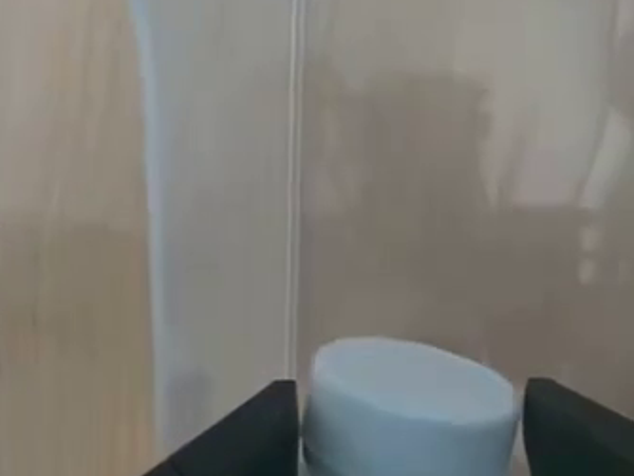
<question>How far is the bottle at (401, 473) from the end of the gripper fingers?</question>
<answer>About 1.6 cm from the bottle at (401, 473).</answer>
